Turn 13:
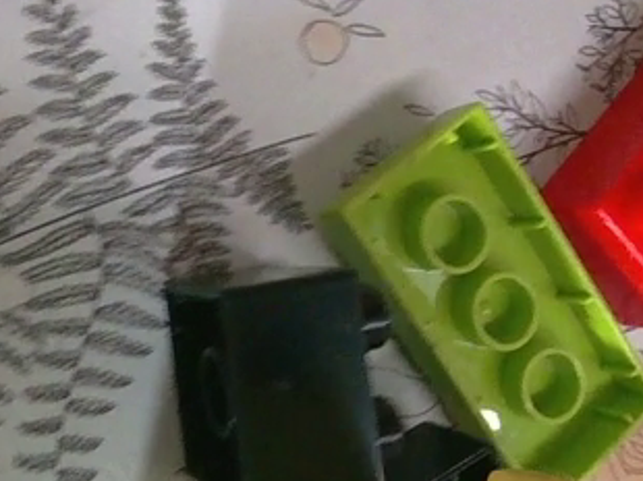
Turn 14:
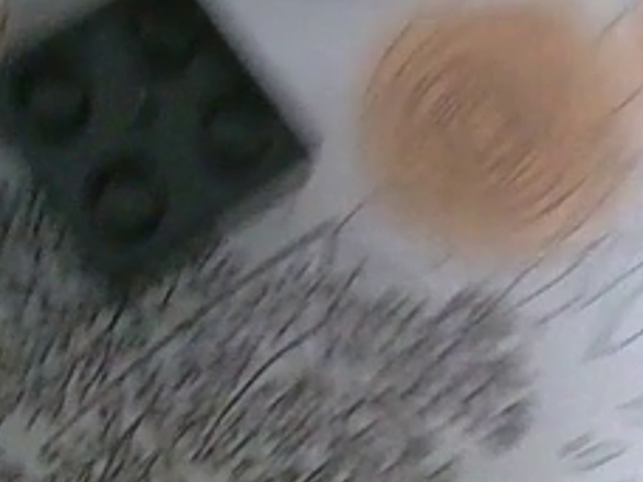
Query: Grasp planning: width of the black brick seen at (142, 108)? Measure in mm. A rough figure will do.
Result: 30
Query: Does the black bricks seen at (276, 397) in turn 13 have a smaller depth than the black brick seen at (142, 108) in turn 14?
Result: yes
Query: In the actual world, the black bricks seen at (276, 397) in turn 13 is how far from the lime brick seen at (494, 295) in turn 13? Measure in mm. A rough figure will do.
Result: 55
